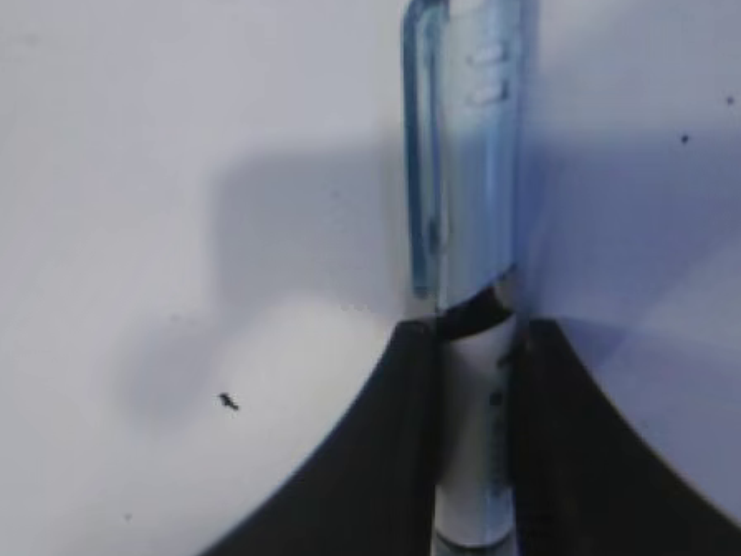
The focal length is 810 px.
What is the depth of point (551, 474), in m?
0.08
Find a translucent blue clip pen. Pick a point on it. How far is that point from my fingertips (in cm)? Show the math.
Where the fingertips would meet: pixel (472, 346), depth ≈ 12.1 cm
Translucent blue clip pen: pixel (463, 57), depth ≈ 10.1 cm
Ahead = object depth - fingertip depth = 10.1 - 12.1 = -2.0 cm
Right of the fingertips ≈ -0.1 cm
Down from the fingertips ≈ -4.0 cm
Total distance = sqrt(ahead^2 + right^2 + down^2) = sqrt((-2.0)^2 + (-0.1)^2 + (-4.0)^2) = 4.5 cm
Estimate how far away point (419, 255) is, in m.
0.11
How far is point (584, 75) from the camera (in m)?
0.11
